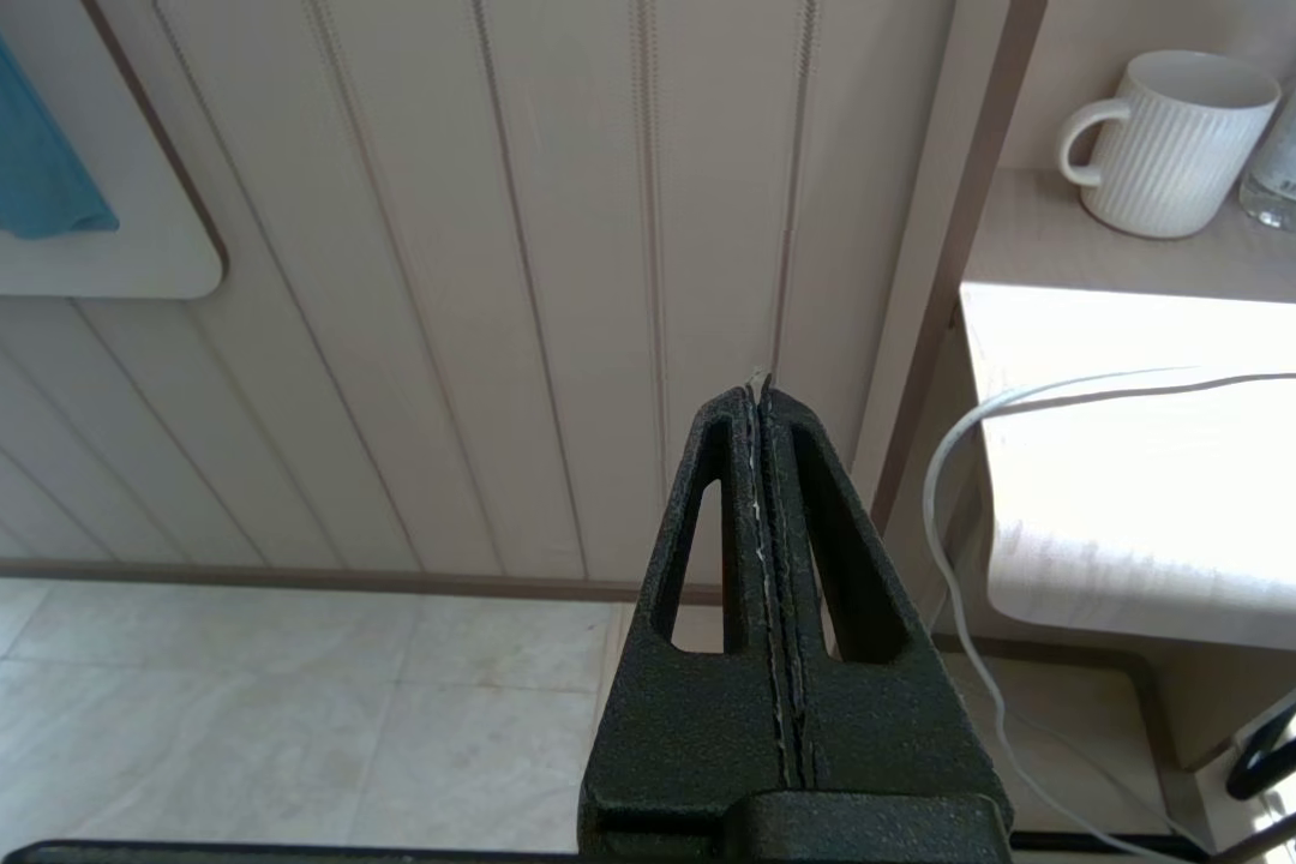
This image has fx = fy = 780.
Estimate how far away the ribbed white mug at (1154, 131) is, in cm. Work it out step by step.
Real size ≈ 10.3 cm
Edge pixels: (1100, 101), (1236, 177)
Apparent size = √((1236 - 1100)² + (177 - 101)²) = 156 px
Distance from the camera = focal length × real size / apparent size = 780 × 10.3 / 156 = 51.5 cm
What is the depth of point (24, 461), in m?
1.046
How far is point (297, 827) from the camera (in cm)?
99.4
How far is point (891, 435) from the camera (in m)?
0.617
